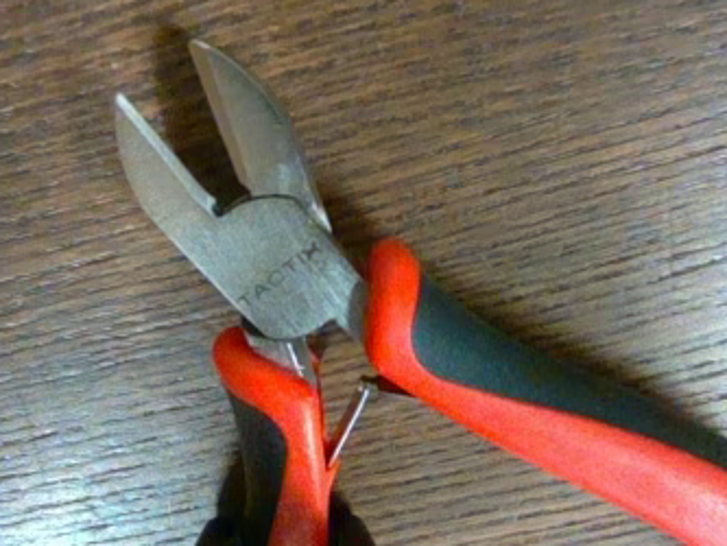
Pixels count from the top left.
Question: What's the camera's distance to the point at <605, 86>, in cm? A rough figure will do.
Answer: The camera is 8 cm from the point at <605, 86>.

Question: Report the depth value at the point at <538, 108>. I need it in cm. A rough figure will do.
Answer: I'd estimate 8 cm.

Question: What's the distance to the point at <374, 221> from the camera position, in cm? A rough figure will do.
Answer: Looks like 8 cm.

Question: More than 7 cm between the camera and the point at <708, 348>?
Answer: yes

